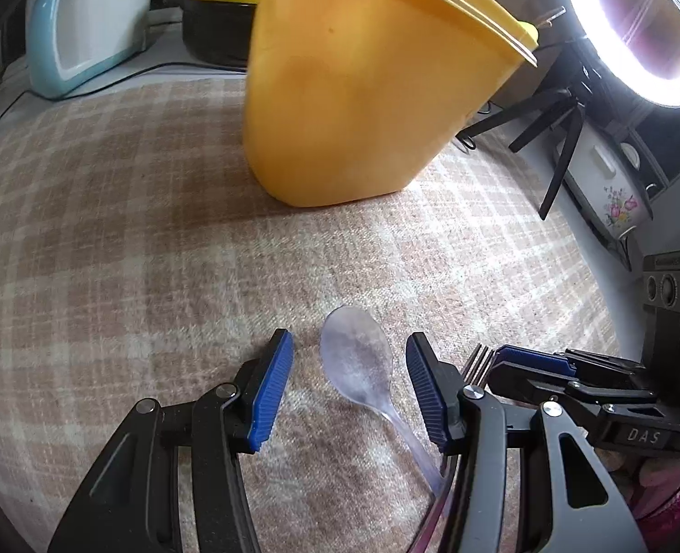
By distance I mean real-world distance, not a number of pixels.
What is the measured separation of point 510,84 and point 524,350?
0.608m

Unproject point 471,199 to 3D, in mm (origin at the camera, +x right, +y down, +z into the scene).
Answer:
(122, -71, 234)

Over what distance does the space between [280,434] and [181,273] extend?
8.8cm

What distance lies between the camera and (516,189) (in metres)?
0.291

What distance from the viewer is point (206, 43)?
0.587ft

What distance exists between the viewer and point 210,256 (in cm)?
13.1

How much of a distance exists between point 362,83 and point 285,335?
0.104 m

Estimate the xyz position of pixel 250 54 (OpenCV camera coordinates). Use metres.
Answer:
(-0.047, -0.112, 0.105)

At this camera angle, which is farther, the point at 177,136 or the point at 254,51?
the point at 177,136

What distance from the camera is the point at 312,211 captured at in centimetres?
16.4

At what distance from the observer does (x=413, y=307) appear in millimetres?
160

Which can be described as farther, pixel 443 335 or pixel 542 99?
pixel 542 99

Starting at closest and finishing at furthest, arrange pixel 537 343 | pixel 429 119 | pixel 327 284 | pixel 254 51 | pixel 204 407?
pixel 204 407 → pixel 254 51 → pixel 429 119 → pixel 327 284 → pixel 537 343

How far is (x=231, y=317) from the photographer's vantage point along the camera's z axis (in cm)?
12.3

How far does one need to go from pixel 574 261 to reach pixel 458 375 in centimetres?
34.1

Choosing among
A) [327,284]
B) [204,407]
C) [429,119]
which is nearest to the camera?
[204,407]

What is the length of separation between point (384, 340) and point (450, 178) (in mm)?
174

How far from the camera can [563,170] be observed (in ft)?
0.792

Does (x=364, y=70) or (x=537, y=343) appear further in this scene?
(x=537, y=343)

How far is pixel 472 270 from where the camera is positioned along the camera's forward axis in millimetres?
192

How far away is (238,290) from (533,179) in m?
0.431

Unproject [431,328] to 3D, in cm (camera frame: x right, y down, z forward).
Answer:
(5.4, 3.1, 15.9)

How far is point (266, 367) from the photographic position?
92 millimetres
